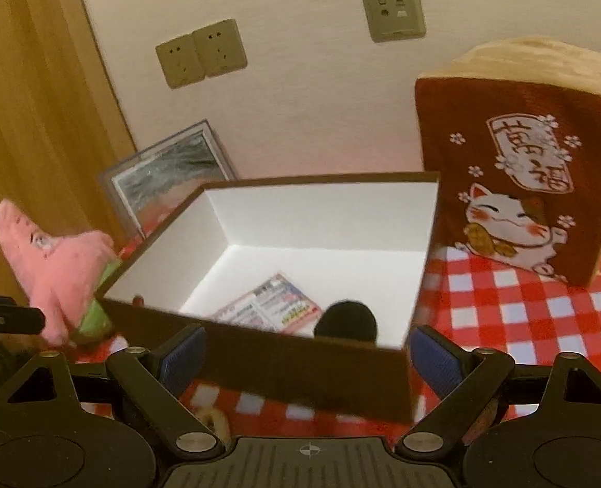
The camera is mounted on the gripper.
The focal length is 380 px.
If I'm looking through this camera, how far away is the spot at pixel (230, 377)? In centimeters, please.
It's 36.7 cm away.
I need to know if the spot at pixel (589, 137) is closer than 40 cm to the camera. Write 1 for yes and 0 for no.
1
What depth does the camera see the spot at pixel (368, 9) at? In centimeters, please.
Close to 49.7 cm.
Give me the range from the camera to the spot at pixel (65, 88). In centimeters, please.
Maybe 56.7 cm.
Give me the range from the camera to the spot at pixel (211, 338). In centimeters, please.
32.1 cm.
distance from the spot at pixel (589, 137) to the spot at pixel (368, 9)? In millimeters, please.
It's about 378 mm.
